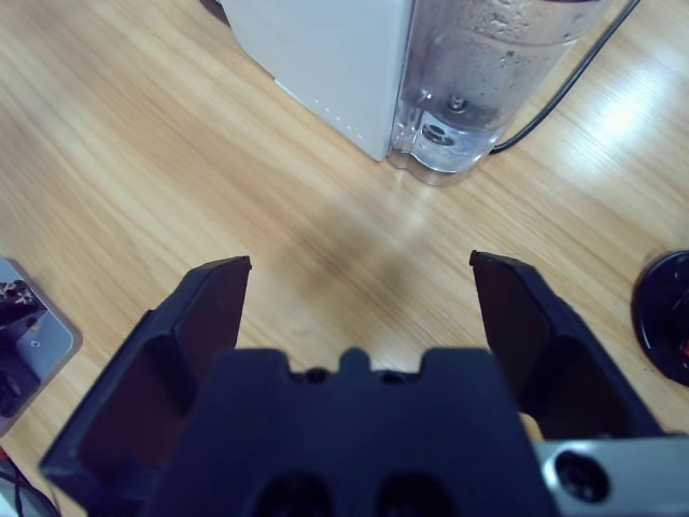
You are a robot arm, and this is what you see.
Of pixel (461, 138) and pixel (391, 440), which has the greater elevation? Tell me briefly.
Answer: Pixel (391, 440) is higher.
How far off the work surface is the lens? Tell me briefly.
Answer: The camera is at 0.257 m.
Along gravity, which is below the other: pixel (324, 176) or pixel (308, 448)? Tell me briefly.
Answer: Pixel (324, 176) is lower.
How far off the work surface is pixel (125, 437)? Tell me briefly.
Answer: Its height is 0.190 m.
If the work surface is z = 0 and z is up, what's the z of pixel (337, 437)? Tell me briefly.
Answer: Its height is 0.209 m.
